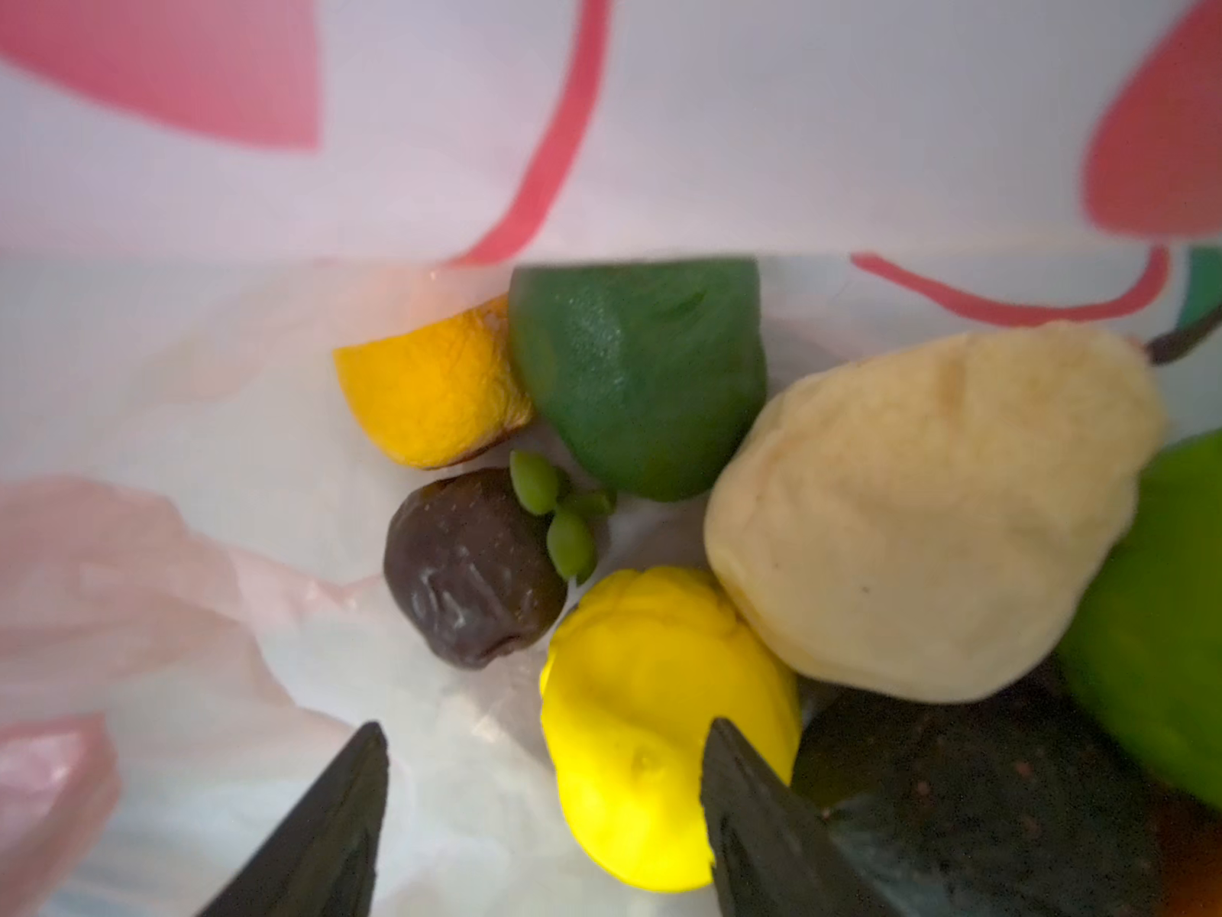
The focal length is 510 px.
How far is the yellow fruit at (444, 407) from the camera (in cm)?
13.7
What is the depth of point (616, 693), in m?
0.12
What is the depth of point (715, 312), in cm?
11.7
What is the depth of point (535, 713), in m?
0.19
